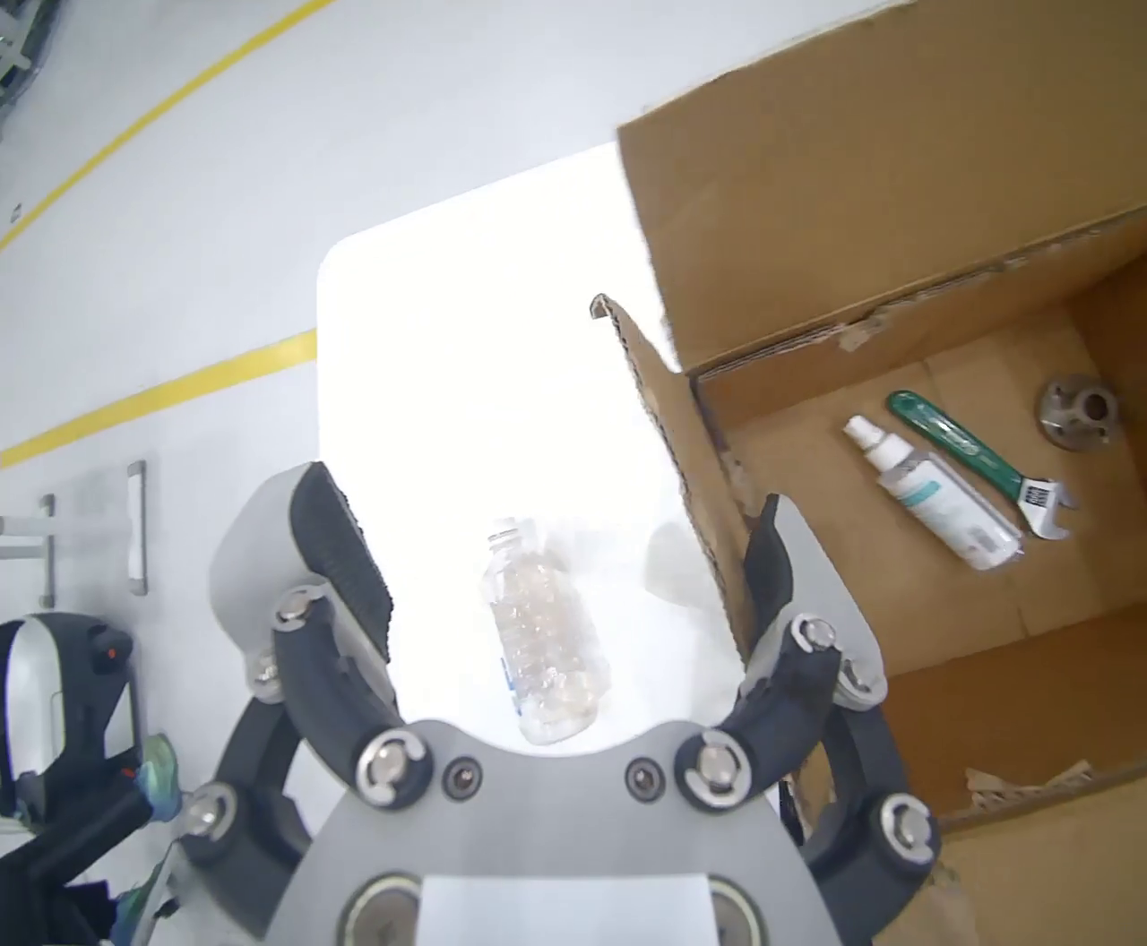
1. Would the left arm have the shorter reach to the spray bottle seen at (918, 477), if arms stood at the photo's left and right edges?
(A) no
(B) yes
A
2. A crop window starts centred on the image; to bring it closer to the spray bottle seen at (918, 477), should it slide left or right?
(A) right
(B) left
A
